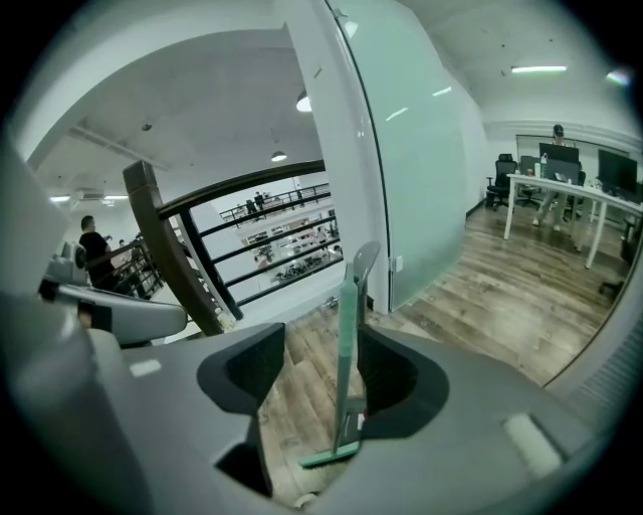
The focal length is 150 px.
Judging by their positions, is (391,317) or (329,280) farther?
(329,280)

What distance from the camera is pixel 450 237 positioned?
94.6 centimetres

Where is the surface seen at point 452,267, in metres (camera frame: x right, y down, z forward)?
(1.129, 0.133, 1.094)

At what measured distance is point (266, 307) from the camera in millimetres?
1050

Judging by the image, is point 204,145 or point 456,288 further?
point 204,145

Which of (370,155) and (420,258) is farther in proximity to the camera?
(420,258)

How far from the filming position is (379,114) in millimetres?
498

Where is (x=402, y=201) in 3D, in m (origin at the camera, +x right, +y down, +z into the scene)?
(0.381, -0.242, 0.668)

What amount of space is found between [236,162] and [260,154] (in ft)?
2.398

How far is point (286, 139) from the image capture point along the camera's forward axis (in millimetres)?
3897

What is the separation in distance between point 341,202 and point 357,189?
0.173 m

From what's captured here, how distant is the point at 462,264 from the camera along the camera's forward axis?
1.087 m

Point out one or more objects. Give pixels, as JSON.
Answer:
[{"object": "glass wall", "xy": [423, 171]}, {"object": "railing", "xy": [177, 251]}]

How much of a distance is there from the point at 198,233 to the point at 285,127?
4.562 meters

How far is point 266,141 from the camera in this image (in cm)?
367.9

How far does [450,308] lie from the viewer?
773 millimetres

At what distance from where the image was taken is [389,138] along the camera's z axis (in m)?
0.549

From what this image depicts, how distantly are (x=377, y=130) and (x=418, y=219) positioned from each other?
0.500 meters
